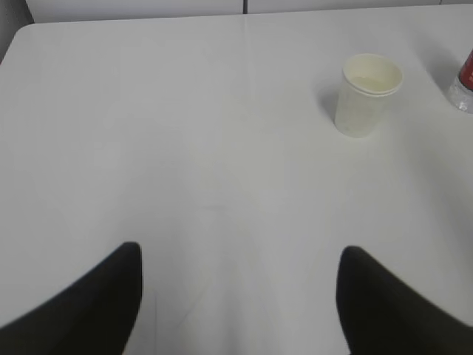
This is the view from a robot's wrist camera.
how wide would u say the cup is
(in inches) 2.2 inches or so.
